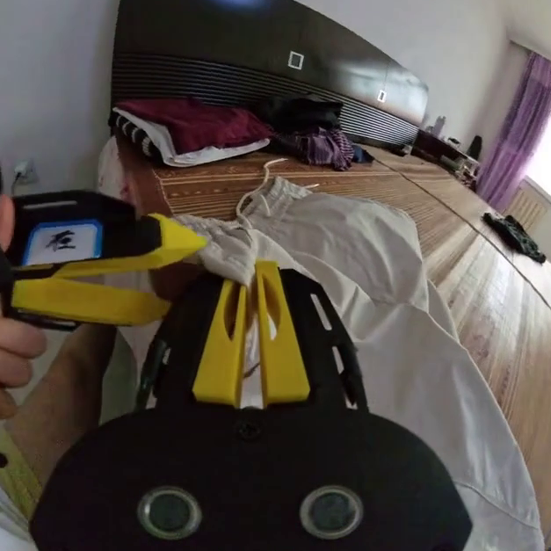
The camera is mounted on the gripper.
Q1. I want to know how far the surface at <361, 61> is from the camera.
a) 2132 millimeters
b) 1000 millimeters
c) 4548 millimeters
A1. b) 1000 millimeters

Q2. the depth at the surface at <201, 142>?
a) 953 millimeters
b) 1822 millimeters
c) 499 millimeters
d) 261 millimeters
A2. c) 499 millimeters

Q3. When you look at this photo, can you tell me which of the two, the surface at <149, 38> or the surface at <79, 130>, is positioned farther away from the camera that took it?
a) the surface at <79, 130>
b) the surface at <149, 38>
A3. a) the surface at <79, 130>

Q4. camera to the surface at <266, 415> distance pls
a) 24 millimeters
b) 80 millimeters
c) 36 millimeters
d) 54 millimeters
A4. d) 54 millimeters

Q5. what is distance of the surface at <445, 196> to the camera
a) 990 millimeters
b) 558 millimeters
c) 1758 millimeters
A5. a) 990 millimeters

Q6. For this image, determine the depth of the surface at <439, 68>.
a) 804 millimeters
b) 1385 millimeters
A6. b) 1385 millimeters

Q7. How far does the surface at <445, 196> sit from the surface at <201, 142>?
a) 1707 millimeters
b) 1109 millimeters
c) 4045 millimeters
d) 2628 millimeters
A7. b) 1109 millimeters

